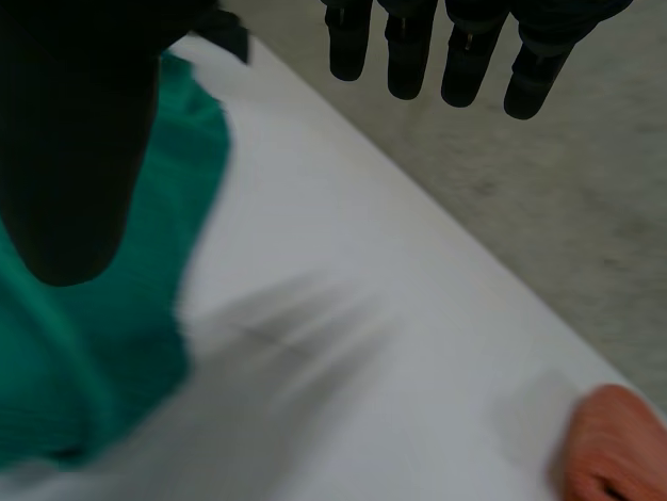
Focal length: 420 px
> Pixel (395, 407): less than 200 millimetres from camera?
No
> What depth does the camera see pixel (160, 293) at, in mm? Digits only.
249
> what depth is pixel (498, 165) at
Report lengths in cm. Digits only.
65.2
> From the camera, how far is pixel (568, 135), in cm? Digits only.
59.5
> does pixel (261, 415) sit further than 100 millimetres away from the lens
Yes
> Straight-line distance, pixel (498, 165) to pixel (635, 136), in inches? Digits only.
6.9
